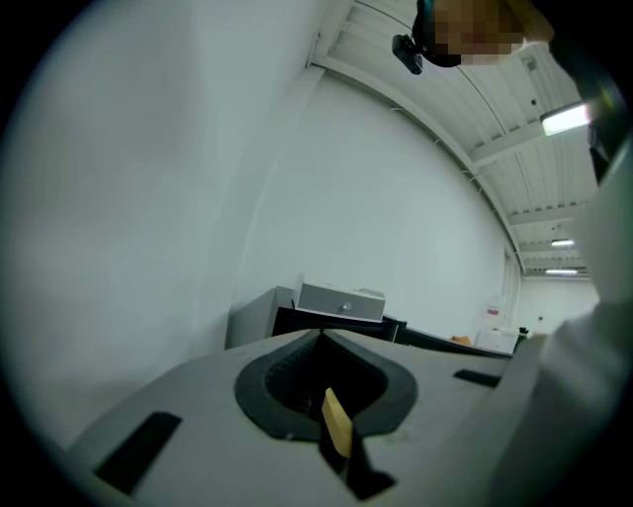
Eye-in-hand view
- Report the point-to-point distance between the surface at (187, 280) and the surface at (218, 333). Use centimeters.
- about 26.3 centimetres
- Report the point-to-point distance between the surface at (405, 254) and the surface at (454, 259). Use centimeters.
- about 74.8 centimetres
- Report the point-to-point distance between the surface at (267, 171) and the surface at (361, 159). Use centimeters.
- about 62.1 centimetres
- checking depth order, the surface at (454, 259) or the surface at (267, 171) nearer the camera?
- the surface at (267, 171)
